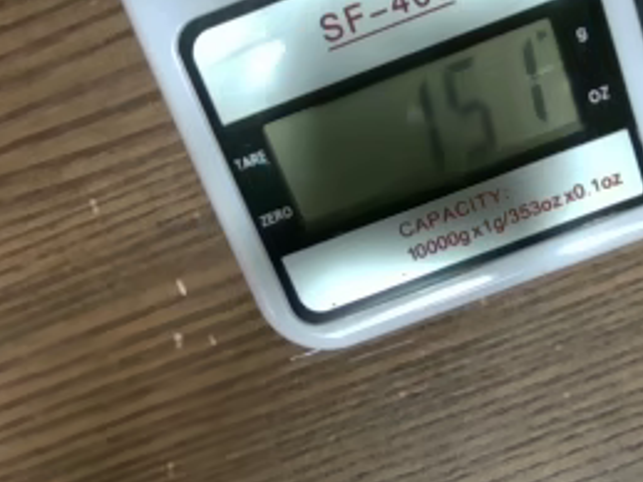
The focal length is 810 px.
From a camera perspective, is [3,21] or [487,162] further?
[3,21]

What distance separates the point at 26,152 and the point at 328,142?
0.06m

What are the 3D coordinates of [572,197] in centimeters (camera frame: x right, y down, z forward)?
(4.5, -0.8, 13.9)

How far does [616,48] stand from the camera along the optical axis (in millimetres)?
133

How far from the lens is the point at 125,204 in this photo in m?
0.16

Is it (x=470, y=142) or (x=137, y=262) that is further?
(x=137, y=262)

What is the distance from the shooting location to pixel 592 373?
0.521 ft

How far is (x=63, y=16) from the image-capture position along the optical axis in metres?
0.16

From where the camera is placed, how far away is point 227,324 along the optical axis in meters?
0.17

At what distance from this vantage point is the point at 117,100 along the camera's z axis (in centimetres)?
16.2

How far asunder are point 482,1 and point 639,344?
75mm

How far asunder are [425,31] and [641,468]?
0.327 ft

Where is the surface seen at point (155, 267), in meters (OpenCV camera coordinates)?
(-0.032, 0.005, 0.165)

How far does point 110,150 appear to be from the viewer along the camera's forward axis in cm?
16.3

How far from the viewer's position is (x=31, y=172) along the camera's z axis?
0.17m

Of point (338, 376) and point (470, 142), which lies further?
point (338, 376)

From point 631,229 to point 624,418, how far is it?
0.144 feet

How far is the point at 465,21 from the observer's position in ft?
0.44

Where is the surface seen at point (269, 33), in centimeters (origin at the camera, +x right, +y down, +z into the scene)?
(-0.8, -3.4, 13.6)

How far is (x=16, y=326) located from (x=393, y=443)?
79 millimetres

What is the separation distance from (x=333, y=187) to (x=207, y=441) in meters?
0.06
